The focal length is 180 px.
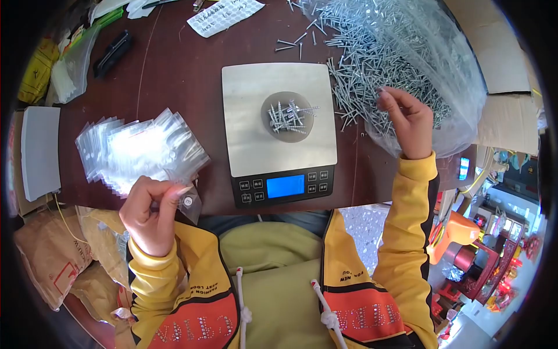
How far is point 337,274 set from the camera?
21.6 cm

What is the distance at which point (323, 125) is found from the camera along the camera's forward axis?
0.255 m

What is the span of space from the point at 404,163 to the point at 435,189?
0.229 ft

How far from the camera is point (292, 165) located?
262 millimetres

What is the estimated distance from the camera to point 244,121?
23.4 cm

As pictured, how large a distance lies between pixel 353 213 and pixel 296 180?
810mm

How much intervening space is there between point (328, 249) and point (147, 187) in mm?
269

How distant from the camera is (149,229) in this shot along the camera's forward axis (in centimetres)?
13.8

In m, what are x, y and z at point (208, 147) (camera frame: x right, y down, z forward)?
(-0.111, -0.040, 0.264)

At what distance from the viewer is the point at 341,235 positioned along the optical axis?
1.087ft

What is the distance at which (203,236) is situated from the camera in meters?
0.308

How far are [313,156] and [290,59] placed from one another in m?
0.171

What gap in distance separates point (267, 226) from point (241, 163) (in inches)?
4.98

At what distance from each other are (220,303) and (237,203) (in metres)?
0.158

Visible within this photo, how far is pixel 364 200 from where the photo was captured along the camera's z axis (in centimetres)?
33.6

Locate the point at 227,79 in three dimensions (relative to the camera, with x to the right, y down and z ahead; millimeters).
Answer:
(-72, -131, 217)

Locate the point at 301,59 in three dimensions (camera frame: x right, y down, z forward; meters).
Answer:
(0.038, -0.197, 0.261)

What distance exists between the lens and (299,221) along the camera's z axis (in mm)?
353
